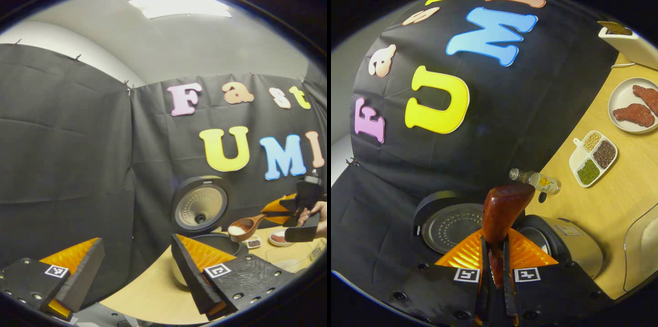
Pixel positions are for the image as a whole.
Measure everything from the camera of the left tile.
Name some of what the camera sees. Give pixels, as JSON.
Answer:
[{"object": "table", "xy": [156, 290]}, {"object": "rice cooker", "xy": [211, 240]}, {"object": "wooden spoon", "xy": [247, 227]}]

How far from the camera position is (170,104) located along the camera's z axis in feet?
3.68

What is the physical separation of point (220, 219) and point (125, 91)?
55.72 inches

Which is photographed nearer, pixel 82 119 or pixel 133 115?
pixel 82 119

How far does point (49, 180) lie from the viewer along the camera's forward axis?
523 mm

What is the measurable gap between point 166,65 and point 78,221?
10.460ft

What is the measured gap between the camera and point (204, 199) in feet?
1.72

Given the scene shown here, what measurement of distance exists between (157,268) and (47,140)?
2.763ft

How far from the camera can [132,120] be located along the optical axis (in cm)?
119.3

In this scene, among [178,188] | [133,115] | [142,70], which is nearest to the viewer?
[178,188]

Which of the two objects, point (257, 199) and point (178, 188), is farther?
point (257, 199)

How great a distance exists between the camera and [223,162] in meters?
0.91

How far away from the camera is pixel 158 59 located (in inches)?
84.66

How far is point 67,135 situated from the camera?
651 millimetres

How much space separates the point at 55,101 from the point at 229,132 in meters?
1.13

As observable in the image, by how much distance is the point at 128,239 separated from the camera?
934 millimetres

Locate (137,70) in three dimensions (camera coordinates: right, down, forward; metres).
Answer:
(-0.458, -2.304, 2.500)

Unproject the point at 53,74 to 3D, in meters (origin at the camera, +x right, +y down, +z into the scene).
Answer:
(-0.641, -0.646, 0.537)
